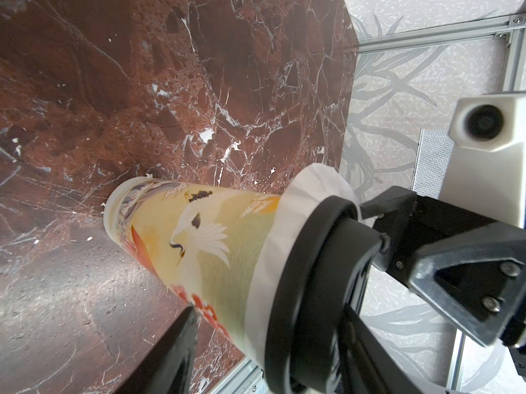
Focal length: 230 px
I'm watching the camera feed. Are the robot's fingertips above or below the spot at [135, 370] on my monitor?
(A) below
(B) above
B
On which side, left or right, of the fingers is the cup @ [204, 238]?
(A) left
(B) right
A
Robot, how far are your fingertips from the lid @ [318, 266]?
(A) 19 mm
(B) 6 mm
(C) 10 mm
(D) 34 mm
D
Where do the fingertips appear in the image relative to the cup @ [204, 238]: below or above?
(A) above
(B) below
B
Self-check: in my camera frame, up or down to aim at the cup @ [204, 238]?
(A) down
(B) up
B
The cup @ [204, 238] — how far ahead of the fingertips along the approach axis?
22 mm
